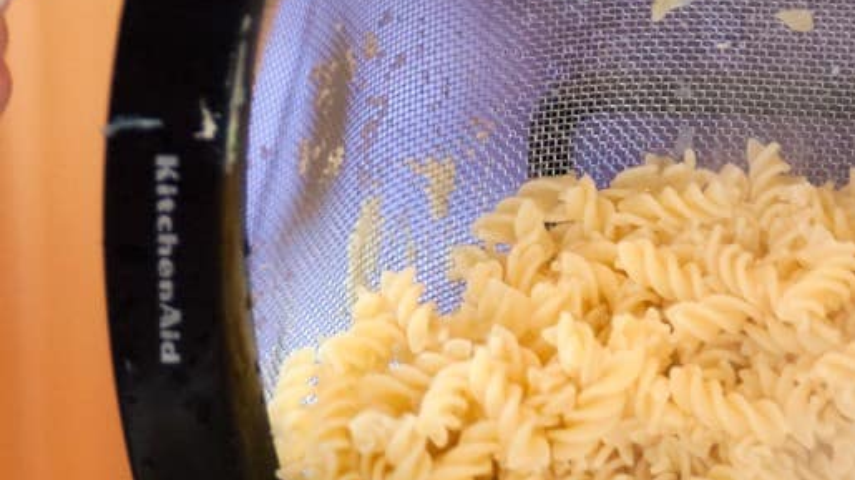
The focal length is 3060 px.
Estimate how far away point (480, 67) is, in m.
0.746
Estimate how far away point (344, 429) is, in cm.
74.8
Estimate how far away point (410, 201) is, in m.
0.763
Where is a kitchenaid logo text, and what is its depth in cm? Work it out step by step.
Pixel: (166, 258)
Edges: (165, 156), (168, 364)
Apparent size = √((168 − 165)² + (364 − 156)²) = 208 px
Physical size ≈ 4.9 cm
Depth = focal length × physical size / apparent size = 3060 × 4.9 / 208 = 72.1 cm
